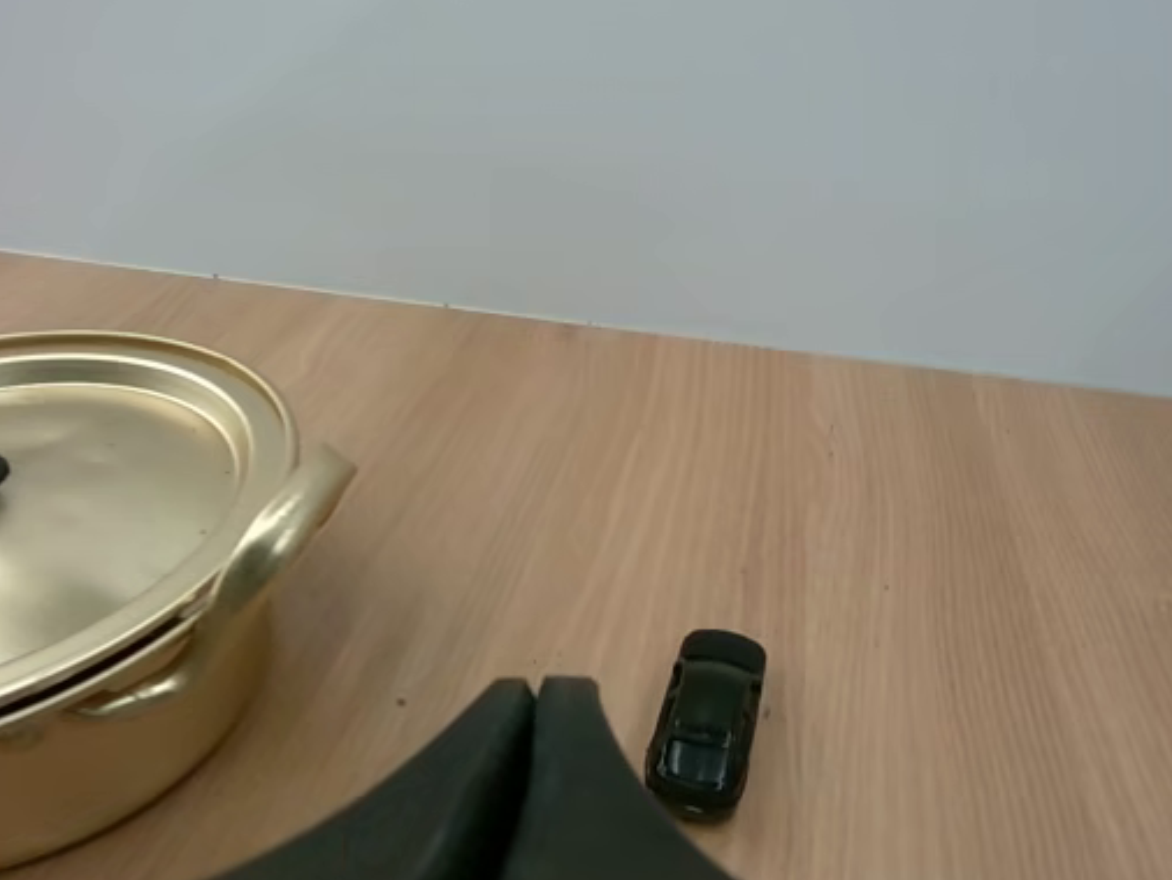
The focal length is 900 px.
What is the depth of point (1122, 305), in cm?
43.7
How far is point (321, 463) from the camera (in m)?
0.21
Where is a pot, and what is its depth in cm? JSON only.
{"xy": [70, 674], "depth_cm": 18.4}
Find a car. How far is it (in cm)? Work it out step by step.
Position in the image: (709, 753)
Opposite edges: (660, 712), (752, 735)
Size in pixels = √((752 − 660)² + (735 − 712)²) = 95 px
True size ≈ 2.6 cm
Depth = focal length × true size / size in pixels = 900 × 2.6 / 95 = 24.6 cm
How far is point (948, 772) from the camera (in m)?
0.26
